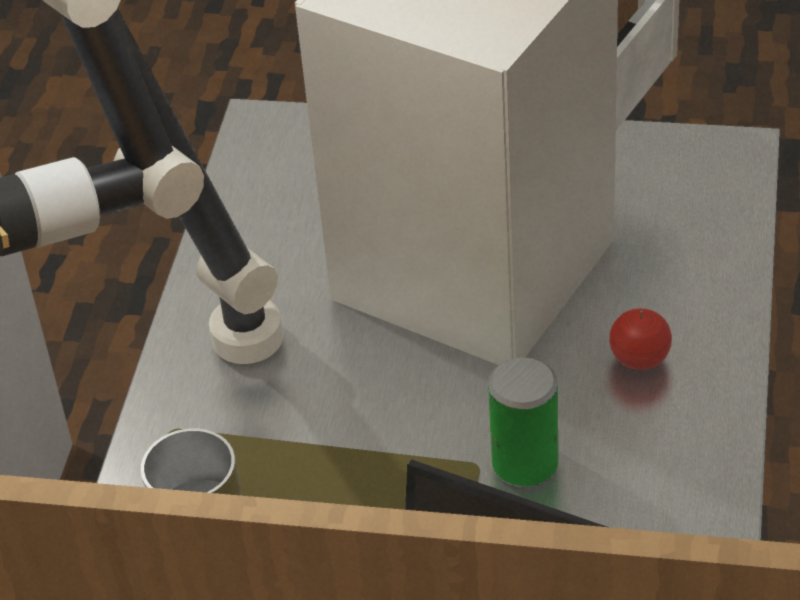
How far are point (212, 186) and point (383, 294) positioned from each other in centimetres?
25.4

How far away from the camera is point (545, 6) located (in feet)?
6.19

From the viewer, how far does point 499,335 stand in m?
2.07

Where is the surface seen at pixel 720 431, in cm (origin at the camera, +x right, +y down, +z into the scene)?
(32.0, 13.1, 201.7)

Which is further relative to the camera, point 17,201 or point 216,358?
point 216,358

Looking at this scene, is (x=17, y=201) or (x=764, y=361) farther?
(x=764, y=361)

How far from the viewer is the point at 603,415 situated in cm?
204.2

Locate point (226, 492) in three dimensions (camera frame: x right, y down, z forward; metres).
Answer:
(-0.164, 0.183, 1.916)

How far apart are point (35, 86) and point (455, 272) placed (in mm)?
1749

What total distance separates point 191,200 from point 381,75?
0.726 ft

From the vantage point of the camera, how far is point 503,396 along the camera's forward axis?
190.3 cm

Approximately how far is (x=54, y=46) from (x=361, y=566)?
256.9cm

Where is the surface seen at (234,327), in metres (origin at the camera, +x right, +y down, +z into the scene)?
(-0.172, 0.029, 2.105)

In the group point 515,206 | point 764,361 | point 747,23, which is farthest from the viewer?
point 747,23

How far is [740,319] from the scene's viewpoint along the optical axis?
212.6 centimetres

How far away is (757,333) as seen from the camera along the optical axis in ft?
6.92

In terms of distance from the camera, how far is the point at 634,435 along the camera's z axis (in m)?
2.02

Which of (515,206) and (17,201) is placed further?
(515,206)

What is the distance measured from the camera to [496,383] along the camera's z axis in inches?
75.42

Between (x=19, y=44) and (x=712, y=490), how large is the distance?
2101 millimetres

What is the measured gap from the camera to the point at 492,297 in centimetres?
203.5

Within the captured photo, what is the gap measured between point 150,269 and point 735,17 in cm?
116.2

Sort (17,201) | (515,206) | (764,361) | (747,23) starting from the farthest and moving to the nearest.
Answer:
(747,23), (764,361), (515,206), (17,201)
